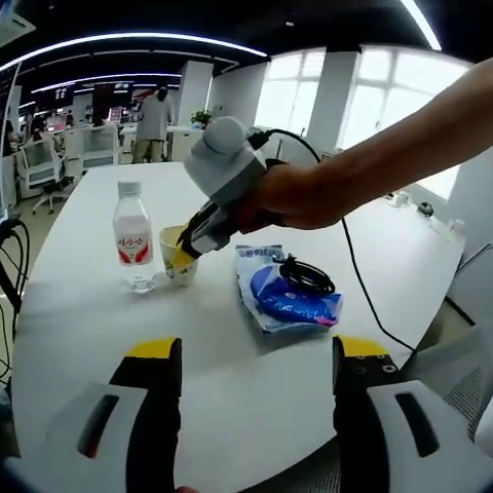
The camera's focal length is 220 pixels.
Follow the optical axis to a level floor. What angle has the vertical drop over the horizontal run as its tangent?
33°.
